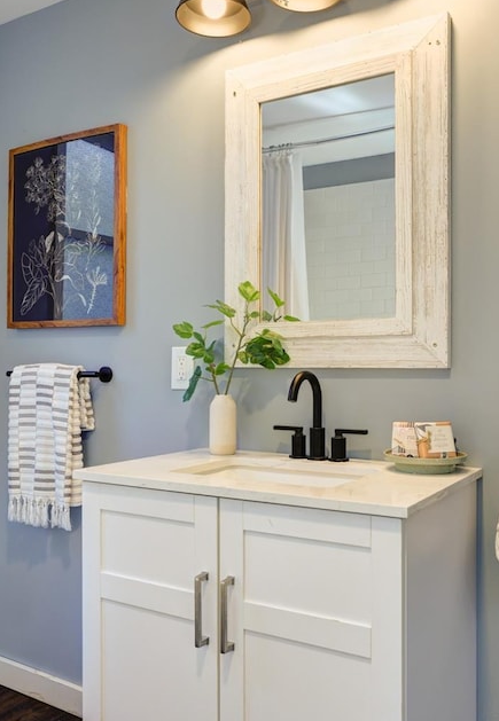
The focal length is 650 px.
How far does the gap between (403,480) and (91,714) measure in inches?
36.2

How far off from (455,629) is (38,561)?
5.18 feet

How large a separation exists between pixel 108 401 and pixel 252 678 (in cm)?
115

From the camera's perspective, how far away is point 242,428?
6.24 ft

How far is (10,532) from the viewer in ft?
8.08

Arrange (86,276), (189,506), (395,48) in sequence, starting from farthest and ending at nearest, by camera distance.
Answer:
(86,276)
(395,48)
(189,506)

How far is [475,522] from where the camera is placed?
4.97ft

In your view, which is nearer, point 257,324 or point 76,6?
point 257,324

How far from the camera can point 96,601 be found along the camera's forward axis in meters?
1.52

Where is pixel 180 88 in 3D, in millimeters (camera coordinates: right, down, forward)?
(-211, -839, 2057)

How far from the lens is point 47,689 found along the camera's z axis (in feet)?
7.55

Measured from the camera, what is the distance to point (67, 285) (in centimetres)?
229

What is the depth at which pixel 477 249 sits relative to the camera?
155cm

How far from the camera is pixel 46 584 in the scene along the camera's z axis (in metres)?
2.35

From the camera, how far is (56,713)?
2.23 m

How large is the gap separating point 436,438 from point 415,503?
36 cm

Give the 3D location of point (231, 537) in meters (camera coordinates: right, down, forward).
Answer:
(-0.04, 0.36, 1.31)

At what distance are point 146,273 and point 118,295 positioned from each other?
12cm

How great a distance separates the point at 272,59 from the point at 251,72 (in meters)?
0.07

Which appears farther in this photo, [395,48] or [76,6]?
[76,6]

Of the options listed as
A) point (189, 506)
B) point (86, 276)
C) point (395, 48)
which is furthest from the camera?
point (86, 276)

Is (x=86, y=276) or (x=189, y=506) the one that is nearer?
(x=189, y=506)

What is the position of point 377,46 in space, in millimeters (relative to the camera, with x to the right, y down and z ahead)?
(325, -793, 1668)
